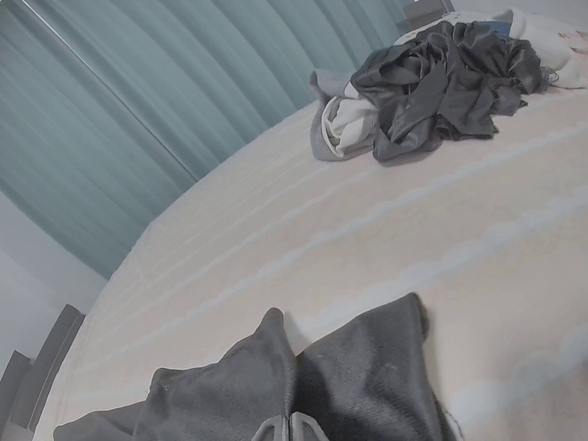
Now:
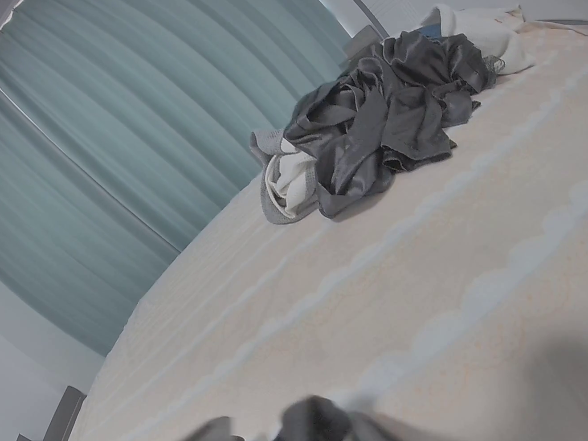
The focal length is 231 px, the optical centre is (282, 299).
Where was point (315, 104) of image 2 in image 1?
[387, 63]
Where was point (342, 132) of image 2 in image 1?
[405, 93]
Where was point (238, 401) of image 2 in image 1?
[287, 293]
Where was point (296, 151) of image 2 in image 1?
[358, 97]
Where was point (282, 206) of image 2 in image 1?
[333, 144]
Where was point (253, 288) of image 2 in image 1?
[299, 210]
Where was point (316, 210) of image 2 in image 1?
[366, 153]
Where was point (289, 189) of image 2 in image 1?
[344, 129]
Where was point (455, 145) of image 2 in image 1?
[497, 131]
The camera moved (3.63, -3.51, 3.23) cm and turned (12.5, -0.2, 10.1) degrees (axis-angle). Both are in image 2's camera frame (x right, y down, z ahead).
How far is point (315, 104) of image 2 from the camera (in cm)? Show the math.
In image 1: (387, 63)
Lens distortion: too large to triangulate
Depth by eye ≈ 18.4 cm
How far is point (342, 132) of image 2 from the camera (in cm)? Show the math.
In image 1: (405, 93)
Lens distortion: too large to triangulate
Depth by eye ≈ 18.8 cm
